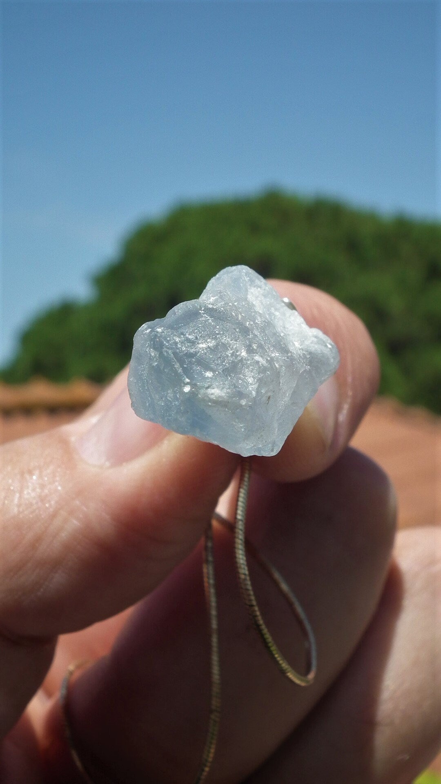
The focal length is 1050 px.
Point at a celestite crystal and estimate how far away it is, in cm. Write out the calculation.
Position in the image: (230, 366)
Endpoints: (128, 380), (337, 350)
Apparent span = sqrt((337 - 128)**2 + (380 - 350)**2) = 211 px
Actual span ~ 2.2 cm
Distance from the camera = focal length * actual span / apparent span = 1050 * 2.2 / 211 = 10.9 cm
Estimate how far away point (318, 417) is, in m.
0.133
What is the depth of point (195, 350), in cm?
10.8
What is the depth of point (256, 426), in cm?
11.0
